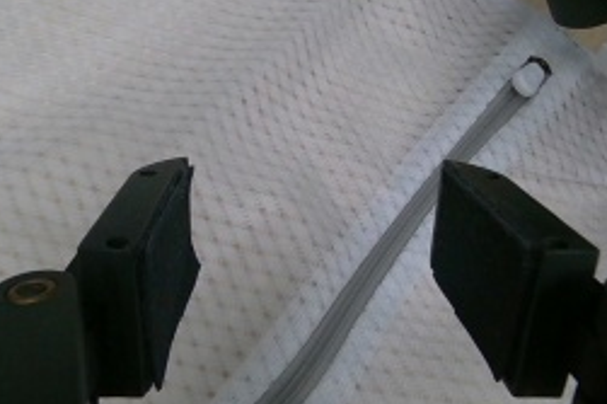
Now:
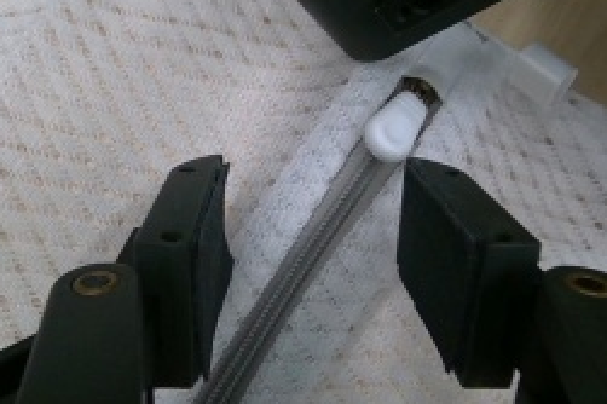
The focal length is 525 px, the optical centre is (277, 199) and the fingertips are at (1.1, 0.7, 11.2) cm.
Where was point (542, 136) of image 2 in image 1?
out of view
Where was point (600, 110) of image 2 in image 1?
out of view
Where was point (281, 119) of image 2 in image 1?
[457, 72]
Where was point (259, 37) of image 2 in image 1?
[445, 27]
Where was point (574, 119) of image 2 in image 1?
out of view
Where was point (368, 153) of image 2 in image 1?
[512, 91]
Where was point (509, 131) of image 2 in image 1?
[588, 97]
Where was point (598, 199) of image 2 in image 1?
out of view
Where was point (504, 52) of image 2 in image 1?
[587, 54]
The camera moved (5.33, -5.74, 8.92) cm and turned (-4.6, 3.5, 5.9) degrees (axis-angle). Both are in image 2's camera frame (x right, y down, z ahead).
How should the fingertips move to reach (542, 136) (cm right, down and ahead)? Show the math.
Match in image 1: out of view, so can't triangulate
Depth by eye ≈ 13.0 cm
Right of the camera = (x - centre x) · depth / focal length = (542 - 277) · 13.0 / 525 = 6.6 cm
Down from the camera = (y - centre y) · depth / focal length = (136 - 199) · 13.0 / 525 = -1.6 cm
From the fingertips = (right, down, depth) - fingertips = (6.6, -1.6, 13.0) - (1.1, 0.7, 11.2) = (5.5, -2.3, 1.8) cm
Is that point where the fingertips would close? no
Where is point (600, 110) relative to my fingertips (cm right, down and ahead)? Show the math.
Match in image 1: out of view, so can't triangulate
Depth by eye ≈ 13.3 cm
Right of the camera = (x - centre x) · depth / focal length = (600 - 277) · 13.3 / 525 = 8.2 cm
Down from the camera = (y - centre y) · depth / focal length = (110 - 199) · 13.3 / 525 = -2.3 cm
From the fingertips = (right, down, depth) - fingertips = (8.2, -2.3, 13.3) - (1.1, 0.7, 11.2) = (7.1, -3.0, 2.1) cm
Is that point where the fingertips would close? no
